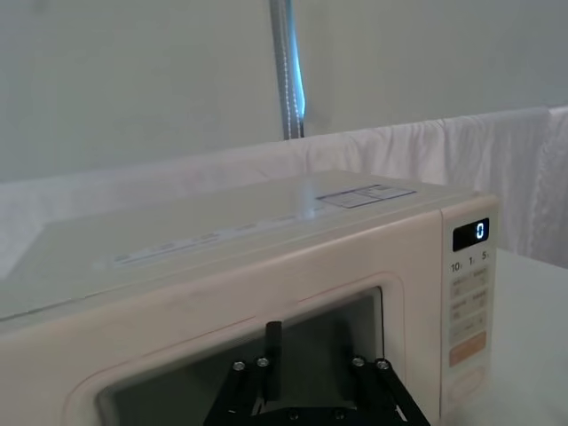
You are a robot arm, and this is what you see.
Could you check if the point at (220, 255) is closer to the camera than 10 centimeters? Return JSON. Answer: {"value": false}
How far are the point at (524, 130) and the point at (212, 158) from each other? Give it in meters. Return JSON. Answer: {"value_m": 0.811}
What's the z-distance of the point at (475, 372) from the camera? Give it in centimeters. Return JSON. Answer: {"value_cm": 38.8}
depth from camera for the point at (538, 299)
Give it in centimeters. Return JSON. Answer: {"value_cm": 58.7}
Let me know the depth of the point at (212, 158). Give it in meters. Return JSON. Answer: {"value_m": 0.589}
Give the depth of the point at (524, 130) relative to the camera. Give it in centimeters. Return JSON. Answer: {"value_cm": 90.1}
